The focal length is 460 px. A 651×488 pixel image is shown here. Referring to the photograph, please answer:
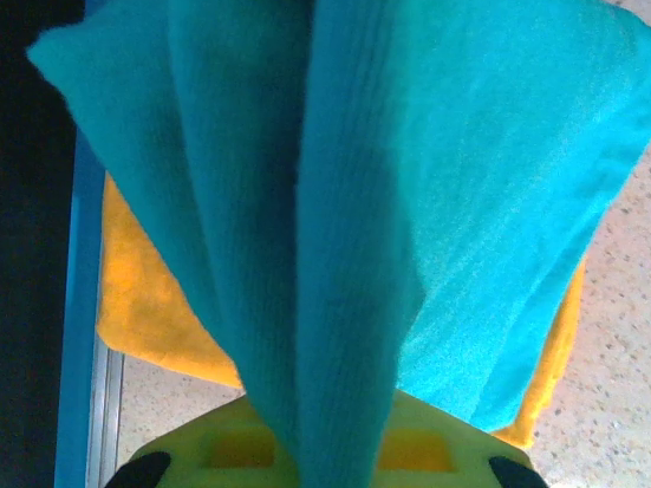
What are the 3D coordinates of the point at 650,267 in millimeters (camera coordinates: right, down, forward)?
(185, 13, 261)

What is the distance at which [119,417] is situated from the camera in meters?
0.36

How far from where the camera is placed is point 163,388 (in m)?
0.35

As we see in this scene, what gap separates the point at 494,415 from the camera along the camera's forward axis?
0.760 ft

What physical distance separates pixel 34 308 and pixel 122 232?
160 mm

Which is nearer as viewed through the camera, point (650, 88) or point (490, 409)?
point (650, 88)

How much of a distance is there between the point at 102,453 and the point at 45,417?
5.8 centimetres

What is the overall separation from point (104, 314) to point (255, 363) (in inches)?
9.48

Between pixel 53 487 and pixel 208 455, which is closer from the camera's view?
pixel 208 455

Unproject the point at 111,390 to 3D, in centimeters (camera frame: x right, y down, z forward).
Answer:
(-17.2, 11.8, 36.8)

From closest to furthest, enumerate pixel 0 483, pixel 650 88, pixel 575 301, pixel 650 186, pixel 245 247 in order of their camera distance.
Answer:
pixel 245 247 < pixel 650 88 < pixel 575 301 < pixel 650 186 < pixel 0 483

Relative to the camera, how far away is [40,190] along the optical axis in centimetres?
34.9

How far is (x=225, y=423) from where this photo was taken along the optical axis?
0.07 m

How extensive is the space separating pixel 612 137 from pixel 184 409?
32.2 cm

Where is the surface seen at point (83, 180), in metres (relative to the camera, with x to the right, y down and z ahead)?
(-0.199, -0.052, 0.373)

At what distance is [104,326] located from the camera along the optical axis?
0.27 m

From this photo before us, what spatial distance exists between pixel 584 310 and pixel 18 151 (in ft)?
1.29

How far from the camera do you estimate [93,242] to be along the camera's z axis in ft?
1.22

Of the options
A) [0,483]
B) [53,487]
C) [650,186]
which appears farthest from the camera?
[53,487]

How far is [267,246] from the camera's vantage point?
0.06m

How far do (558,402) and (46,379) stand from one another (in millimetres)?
384

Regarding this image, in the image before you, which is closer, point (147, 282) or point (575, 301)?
point (575, 301)

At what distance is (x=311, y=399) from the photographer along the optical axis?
0.06 meters
